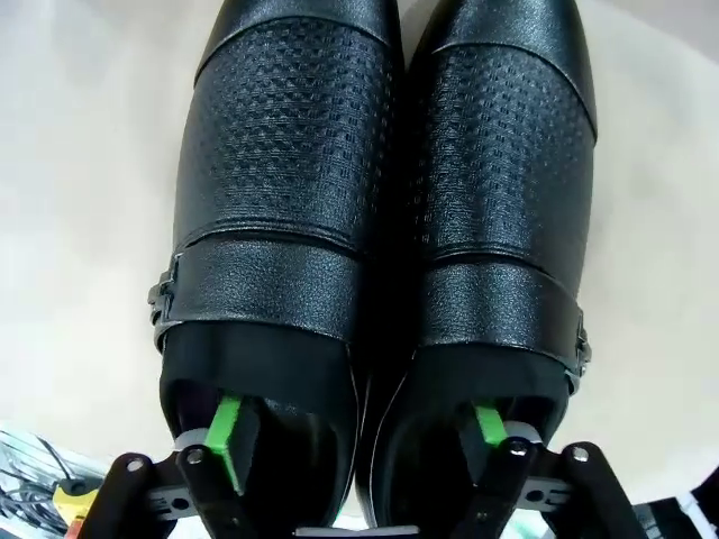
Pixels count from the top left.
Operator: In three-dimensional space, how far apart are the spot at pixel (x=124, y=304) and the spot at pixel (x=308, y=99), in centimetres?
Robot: 15.8 centimetres
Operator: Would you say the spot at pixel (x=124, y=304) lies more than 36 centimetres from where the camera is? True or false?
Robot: False
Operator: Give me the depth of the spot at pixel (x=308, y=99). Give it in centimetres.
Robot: It's about 11.7 centimetres away.
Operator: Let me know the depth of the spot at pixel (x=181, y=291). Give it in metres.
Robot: The spot at pixel (x=181, y=291) sits about 0.107 metres away.
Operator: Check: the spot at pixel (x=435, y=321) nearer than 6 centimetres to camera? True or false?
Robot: False
